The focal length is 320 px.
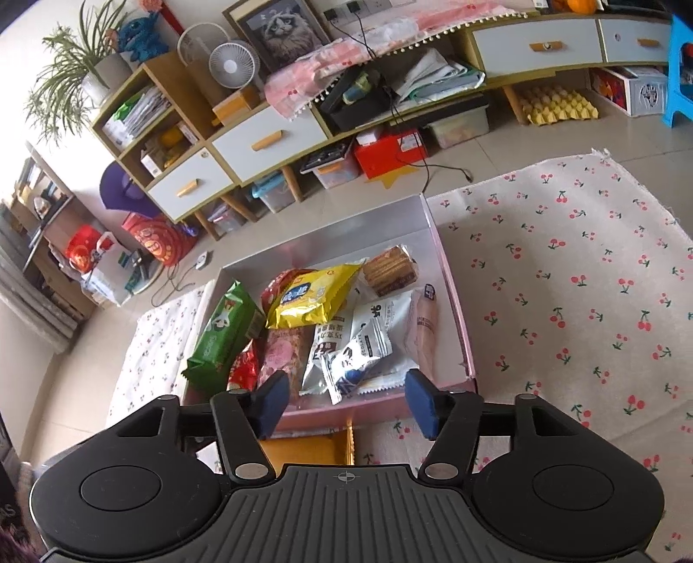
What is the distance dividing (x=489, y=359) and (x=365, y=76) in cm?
89.1

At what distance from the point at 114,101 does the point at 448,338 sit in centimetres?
131.4

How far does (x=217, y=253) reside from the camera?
1.28 metres

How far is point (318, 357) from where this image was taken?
9.68 inches

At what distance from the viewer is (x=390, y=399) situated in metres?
0.19

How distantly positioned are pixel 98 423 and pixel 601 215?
172.5cm

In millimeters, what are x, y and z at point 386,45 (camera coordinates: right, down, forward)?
(112, -724, 710)

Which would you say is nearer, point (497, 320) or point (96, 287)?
point (497, 320)

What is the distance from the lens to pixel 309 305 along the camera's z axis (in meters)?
0.25

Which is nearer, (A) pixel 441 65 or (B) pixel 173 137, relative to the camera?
(A) pixel 441 65

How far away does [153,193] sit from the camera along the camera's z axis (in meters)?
1.10

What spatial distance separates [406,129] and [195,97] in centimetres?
75.9

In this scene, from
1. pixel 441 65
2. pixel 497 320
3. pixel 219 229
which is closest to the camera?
pixel 497 320

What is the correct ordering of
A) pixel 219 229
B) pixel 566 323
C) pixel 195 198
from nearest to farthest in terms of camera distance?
pixel 566 323, pixel 195 198, pixel 219 229

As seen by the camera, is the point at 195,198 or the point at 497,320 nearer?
the point at 497,320

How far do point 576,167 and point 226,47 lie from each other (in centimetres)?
107.9

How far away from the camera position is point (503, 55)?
67.3cm

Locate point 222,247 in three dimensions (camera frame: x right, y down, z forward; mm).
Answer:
(-528, -215, 1284)

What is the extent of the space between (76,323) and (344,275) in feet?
8.54

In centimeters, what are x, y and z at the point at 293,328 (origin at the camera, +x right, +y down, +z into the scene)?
(-4.8, 2.6, 28.4)

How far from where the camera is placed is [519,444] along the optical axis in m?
0.06

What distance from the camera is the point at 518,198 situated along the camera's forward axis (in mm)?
294

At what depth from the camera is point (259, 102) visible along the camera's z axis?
91.1 centimetres
